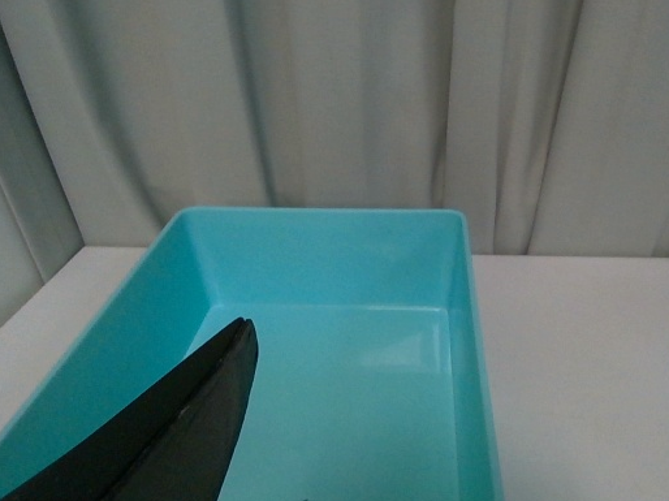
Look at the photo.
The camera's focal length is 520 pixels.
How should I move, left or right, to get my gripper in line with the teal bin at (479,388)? right
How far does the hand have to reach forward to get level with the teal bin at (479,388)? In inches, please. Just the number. 4.5
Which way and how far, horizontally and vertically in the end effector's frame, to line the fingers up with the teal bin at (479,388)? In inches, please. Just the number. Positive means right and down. [1.1, 5.9]
